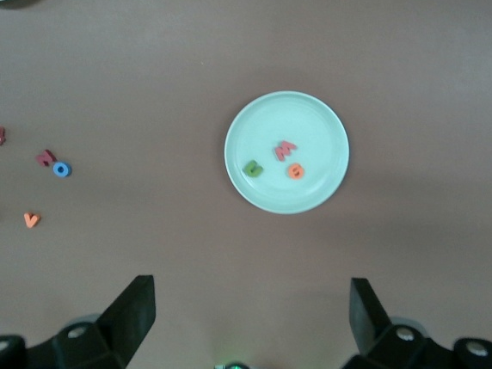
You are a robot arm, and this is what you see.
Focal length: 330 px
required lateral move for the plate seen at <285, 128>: right
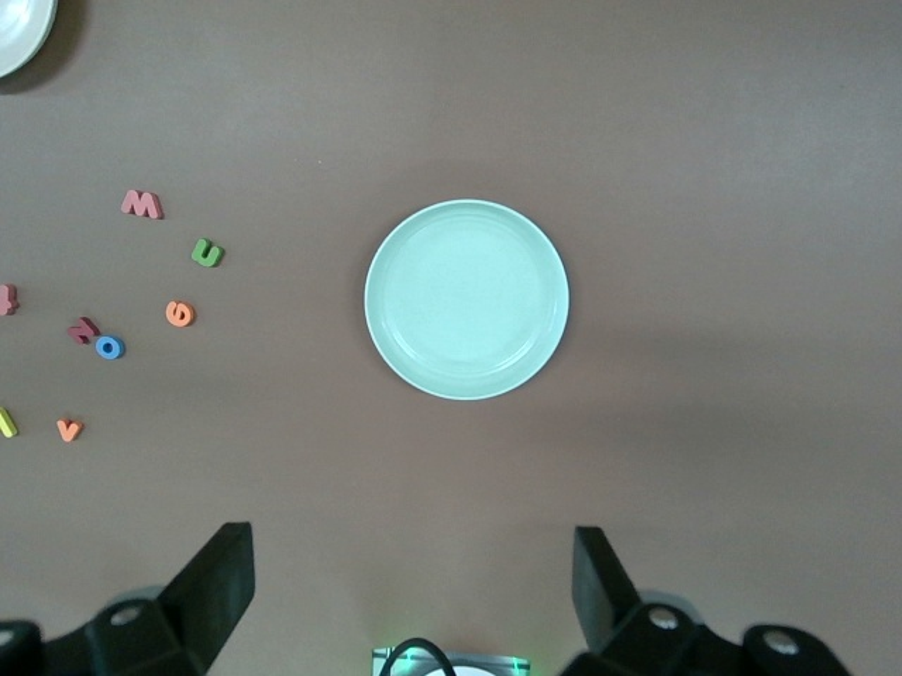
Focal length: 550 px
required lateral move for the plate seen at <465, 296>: right
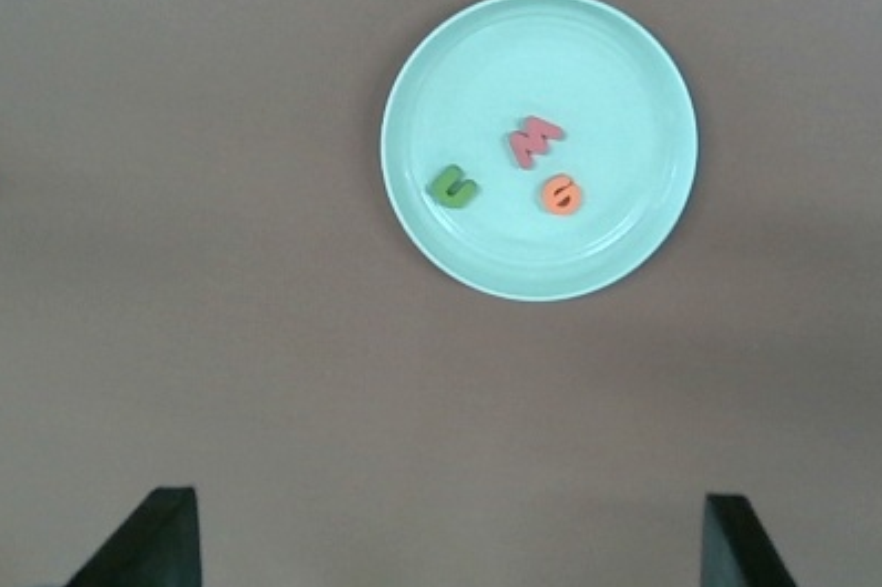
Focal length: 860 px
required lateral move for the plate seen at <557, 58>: right
